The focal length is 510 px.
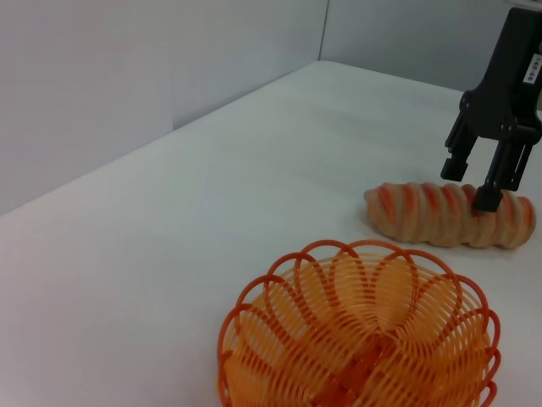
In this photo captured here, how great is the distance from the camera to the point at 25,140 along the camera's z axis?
391 mm

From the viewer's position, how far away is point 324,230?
0.42 metres

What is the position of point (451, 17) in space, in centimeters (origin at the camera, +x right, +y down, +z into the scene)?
(25.3, -25.6, 70.7)

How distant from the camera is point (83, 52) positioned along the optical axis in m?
0.41

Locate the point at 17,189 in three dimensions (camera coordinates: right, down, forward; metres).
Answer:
(-0.191, -0.013, 0.402)

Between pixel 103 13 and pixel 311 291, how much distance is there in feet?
0.90

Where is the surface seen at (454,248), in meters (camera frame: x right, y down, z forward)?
(0.149, 0.034, 0.410)

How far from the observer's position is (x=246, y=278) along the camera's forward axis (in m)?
0.36

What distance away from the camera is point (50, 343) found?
0.30 m

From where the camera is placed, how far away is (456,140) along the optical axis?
16.77 inches

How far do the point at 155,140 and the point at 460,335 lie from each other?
0.35m

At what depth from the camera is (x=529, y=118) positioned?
0.37 metres

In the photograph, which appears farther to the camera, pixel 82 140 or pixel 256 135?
pixel 256 135

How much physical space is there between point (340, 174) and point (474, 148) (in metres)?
0.18

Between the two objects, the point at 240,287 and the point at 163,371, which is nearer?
the point at 163,371

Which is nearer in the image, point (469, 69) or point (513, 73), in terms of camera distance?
point (513, 73)

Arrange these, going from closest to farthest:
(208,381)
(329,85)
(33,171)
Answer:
(208,381)
(33,171)
(329,85)

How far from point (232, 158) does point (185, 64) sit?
0.353ft

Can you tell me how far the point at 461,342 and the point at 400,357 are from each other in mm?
34

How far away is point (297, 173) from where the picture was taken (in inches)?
19.54

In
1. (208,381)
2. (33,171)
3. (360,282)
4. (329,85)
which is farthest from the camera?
(329,85)

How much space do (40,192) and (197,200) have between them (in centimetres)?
12.6

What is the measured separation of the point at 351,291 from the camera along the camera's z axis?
0.32 metres
